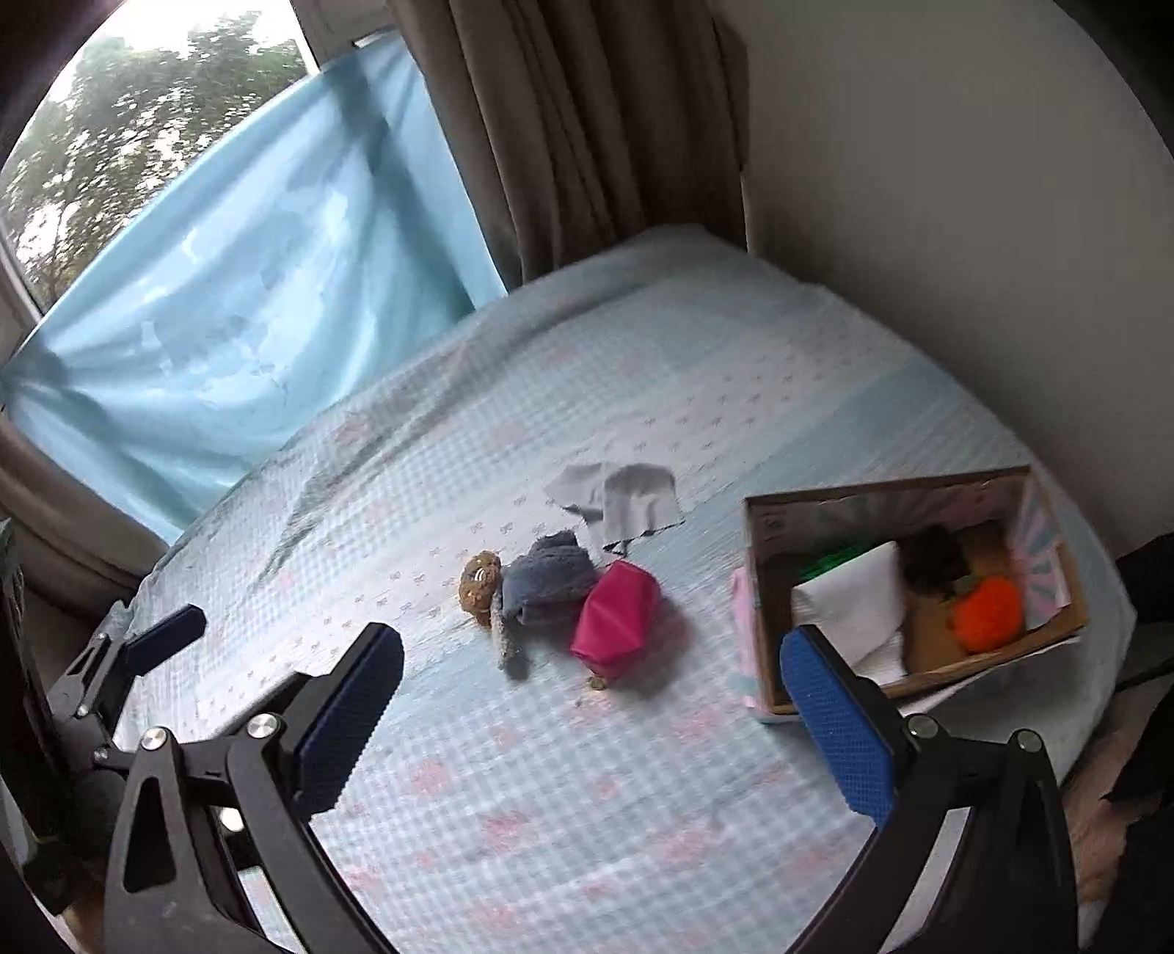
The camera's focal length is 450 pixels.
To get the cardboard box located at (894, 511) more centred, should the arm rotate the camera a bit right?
yes
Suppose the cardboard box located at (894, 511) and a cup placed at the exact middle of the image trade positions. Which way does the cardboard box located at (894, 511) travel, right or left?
left
